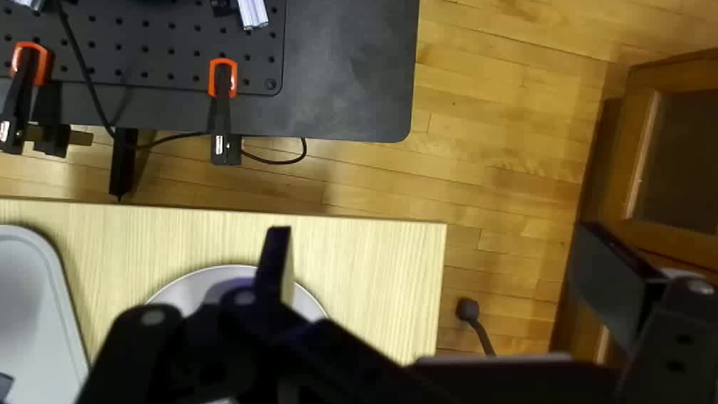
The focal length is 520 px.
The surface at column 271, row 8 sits 526mm from the camera.
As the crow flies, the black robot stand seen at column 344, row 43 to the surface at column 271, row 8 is 84mm.
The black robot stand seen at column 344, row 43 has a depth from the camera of 555mm.
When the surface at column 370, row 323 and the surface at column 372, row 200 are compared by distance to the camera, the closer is the surface at column 370, row 323.
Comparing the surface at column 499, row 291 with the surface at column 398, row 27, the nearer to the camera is the surface at column 398, row 27.
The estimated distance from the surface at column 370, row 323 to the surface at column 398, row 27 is 361mm.
